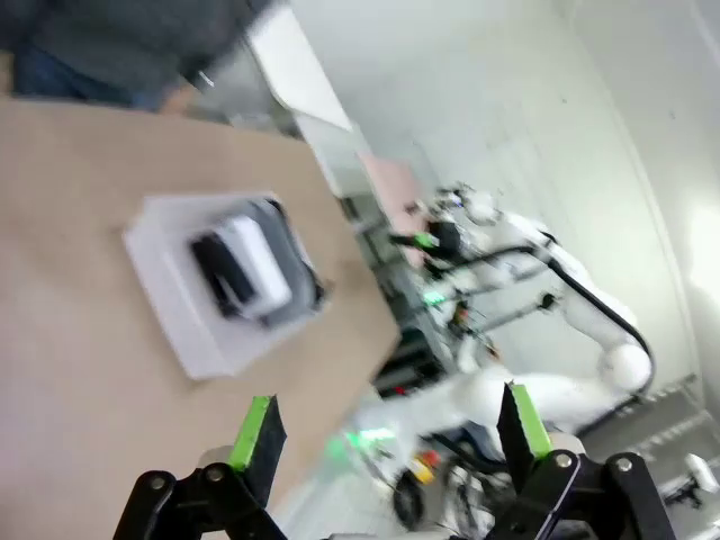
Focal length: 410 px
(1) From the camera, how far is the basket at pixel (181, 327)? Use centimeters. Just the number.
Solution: 43.1
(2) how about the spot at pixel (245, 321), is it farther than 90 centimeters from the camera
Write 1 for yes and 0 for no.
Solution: 0
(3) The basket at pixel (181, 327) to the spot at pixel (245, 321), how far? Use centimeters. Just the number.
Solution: 15.8
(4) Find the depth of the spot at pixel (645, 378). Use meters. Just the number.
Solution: 0.712
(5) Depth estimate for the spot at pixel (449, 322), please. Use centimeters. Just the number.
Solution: 219.2
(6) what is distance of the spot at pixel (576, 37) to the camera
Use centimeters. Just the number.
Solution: 279.0
